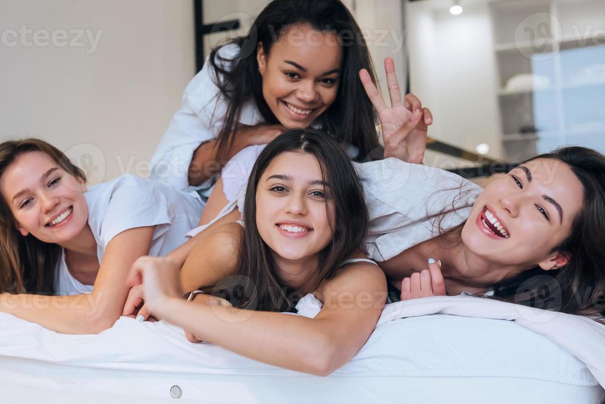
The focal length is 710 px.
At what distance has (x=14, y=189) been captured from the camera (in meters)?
1.57

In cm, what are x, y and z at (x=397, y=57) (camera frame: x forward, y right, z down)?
(336, 45, -68)

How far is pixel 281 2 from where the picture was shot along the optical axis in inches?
69.4

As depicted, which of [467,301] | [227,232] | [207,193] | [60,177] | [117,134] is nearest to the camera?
[467,301]

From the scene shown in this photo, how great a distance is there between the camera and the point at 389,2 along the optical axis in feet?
11.1

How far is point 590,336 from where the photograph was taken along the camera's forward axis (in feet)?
3.42

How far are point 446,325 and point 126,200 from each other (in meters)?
0.81

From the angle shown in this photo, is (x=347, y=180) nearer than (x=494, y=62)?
Yes

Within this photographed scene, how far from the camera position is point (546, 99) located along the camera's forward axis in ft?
11.2

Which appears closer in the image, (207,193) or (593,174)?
(593,174)

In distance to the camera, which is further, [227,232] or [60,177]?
[60,177]

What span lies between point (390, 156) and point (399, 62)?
183cm

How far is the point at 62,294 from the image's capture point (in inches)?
69.0

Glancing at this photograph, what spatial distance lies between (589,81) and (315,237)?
2391mm

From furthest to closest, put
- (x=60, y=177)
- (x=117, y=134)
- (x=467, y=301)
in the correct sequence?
(x=117, y=134)
(x=60, y=177)
(x=467, y=301)

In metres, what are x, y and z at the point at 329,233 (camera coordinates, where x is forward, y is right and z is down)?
(1.28, 0.05, 0.06)

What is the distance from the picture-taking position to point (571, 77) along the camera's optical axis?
10.7ft

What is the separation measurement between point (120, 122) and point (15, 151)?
1.66 m

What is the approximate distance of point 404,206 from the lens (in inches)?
54.3

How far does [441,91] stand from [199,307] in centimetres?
266

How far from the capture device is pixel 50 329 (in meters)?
1.38

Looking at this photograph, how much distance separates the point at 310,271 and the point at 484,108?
239 centimetres

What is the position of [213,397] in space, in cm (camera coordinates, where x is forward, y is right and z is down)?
(117, -15, 32)
